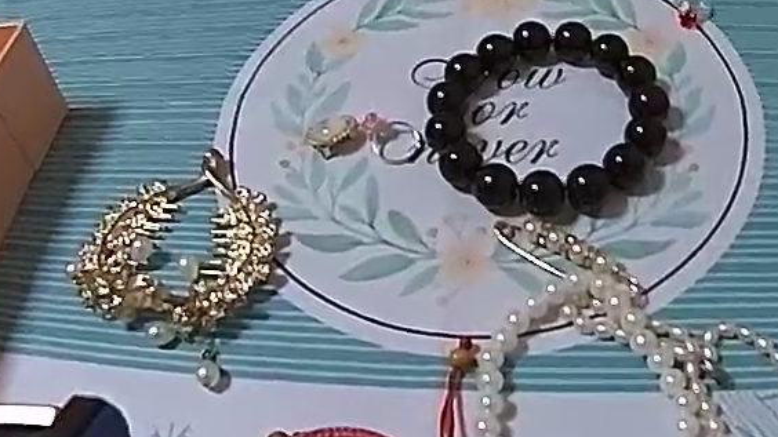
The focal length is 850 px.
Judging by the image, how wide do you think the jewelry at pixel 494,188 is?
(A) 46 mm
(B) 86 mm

(B)

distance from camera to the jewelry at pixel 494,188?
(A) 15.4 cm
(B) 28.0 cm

(B)

